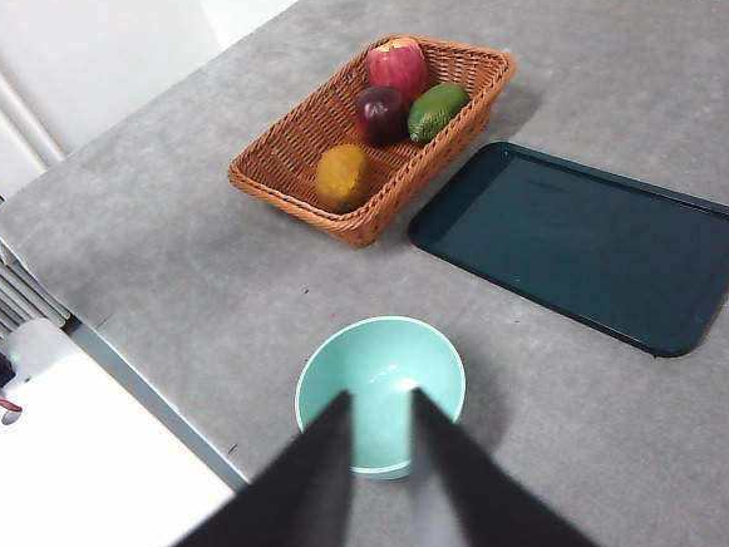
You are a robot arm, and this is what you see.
Prompt: the depth at the red apple at (397,63)? Use a full sentence.
Response: The red apple at (397,63) lies at roughly 620 millimetres from the camera.

Prompt: From the camera's point of view, is the golden fruit at (344,173) or the spot at (365,427) farther away? Use a full sentence.
Response: Comparing the golden fruit at (344,173) and the spot at (365,427), the more distant object is the golden fruit at (344,173).

Prompt: Give me the depth of the spot at (355,515). Use a full sentence.
Response: The distance between the lens and the spot at (355,515) is 394 millimetres.

Prompt: Please tell me the depth of the plate at (589,242) as seen from the camera. Use a full sentence.
Response: The z-distance from the camera to the plate at (589,242) is 491 millimetres.

Prompt: What depth does the camera see the teal bowl at (382,349) at? Use a full sentence.
Response: In camera coordinates, the teal bowl at (382,349) has a depth of 439 millimetres.

Prompt: Is the spot at (388,404) more distant from the camera than 200 millimetres? Return a boolean.
Response: True

